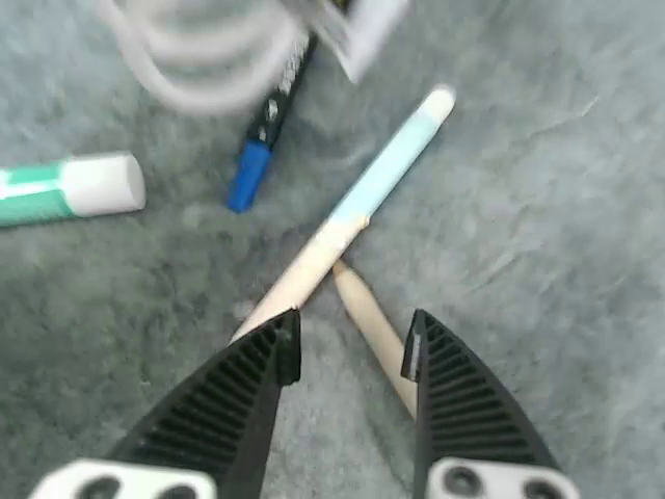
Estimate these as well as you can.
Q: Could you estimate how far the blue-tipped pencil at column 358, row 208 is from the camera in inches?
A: 6.9 in from the camera.
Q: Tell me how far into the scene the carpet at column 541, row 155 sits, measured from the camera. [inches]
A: I'd say 7.6 in.
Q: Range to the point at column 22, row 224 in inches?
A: I'd say 6.8 in.
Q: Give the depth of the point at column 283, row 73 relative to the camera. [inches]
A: Its depth is about 7.3 in.
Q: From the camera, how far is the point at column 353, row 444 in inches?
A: 7.0 in or so.
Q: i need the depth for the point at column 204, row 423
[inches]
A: Approximately 3.5 in.
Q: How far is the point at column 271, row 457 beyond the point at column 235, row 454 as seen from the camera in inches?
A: Looks like 3.6 in.
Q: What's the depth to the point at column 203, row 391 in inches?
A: It's about 3.8 in away.
